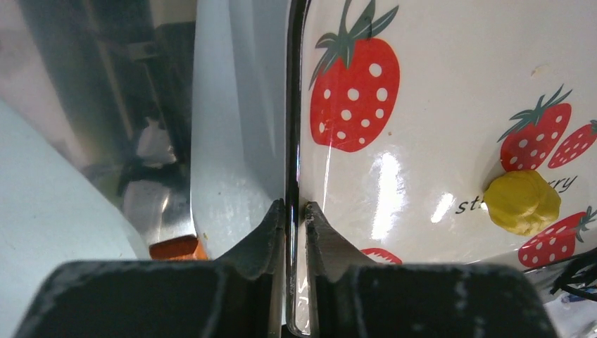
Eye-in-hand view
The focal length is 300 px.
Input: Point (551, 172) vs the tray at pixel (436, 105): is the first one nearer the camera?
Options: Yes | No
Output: No
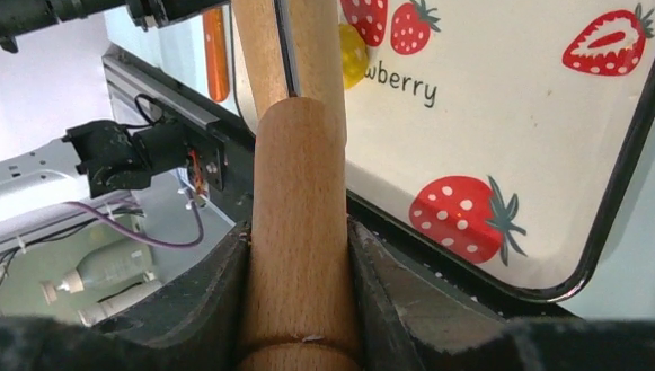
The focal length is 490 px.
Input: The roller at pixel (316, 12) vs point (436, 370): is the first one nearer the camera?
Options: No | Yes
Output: No
